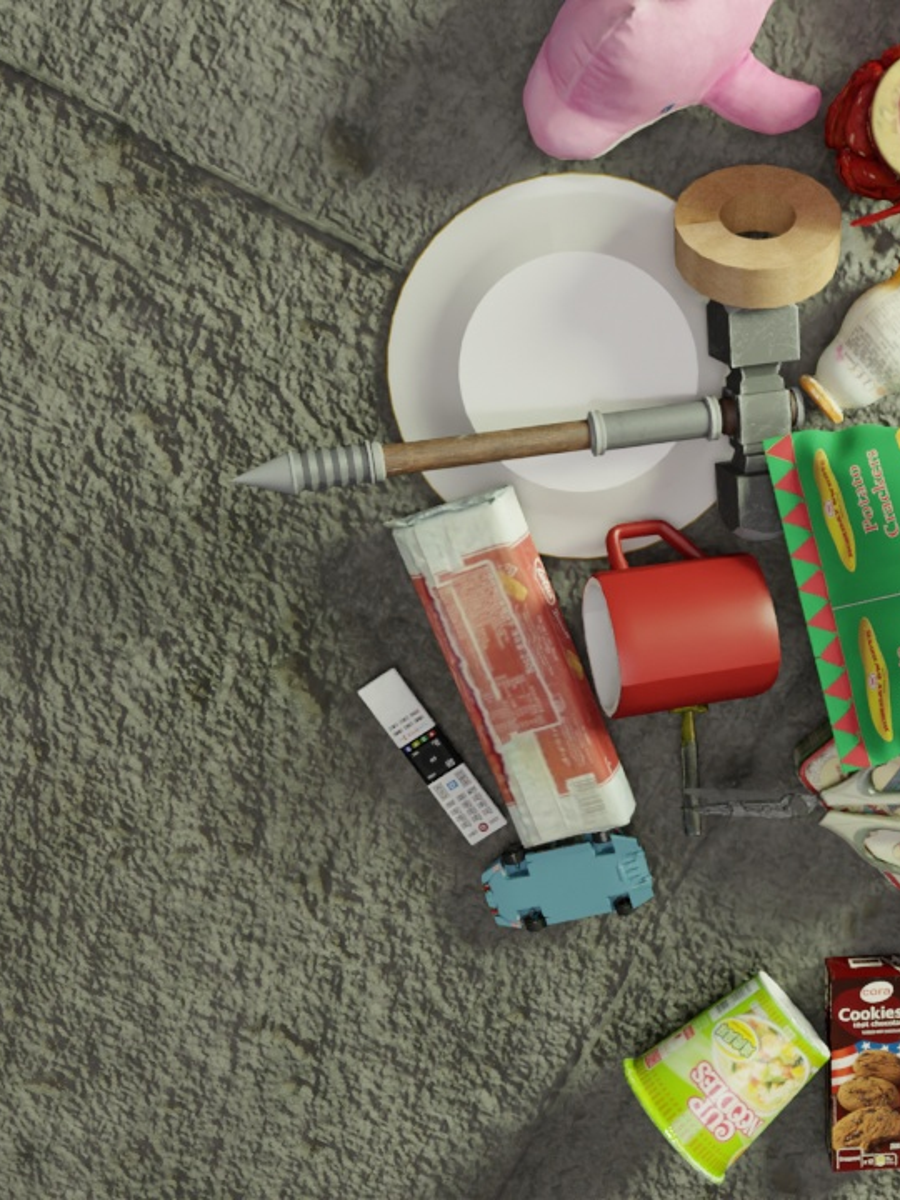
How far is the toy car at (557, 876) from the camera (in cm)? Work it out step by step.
Edge pixels: (484, 897), (649, 868)
Physical size across the line of sight ≈ 10.8 cm
Size in pixels = sqrt((649 - 484)^2 + (897 - 868)^2) = 168 px
Focal length ≈ 1530 px
Distance = focal length * physical size / size in pixels = 1530 * 10.8 / 168 = 98.4 cm
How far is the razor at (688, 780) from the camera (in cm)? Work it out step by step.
Edge pixels: (690, 706), (698, 836)
Physical size across the line of sight ≈ 8.2 cm
Size in pixels = sqrt((698 - 690)^2 + (836 - 706)^2) = 130 px
Distance = focal length * physical size / size in pixels = 1530 * 8.2 / 130 = 96.5 cm
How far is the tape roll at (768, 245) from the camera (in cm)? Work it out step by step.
Edge pixels: (674, 237), (841, 237)
Physical size across the line of sight ≈ 9.4 cm
Size in pixels = 841 - 674 = 167 px
Distance = focal length * physical size / size in pixels = 1530 * 9.4 / 167 = 86.1 cm
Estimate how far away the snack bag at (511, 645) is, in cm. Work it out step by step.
Edge pixels: (450, 503), (582, 834)
Physical size across the line of sight ≈ 21.9 cm
Size in pixels = sqrt((582 - 450)^2 + (834 - 503)^2) = 356 px
Distance = focal length * physical size / size in pixels = 1530 * 21.9 / 356 = 94.1 cm
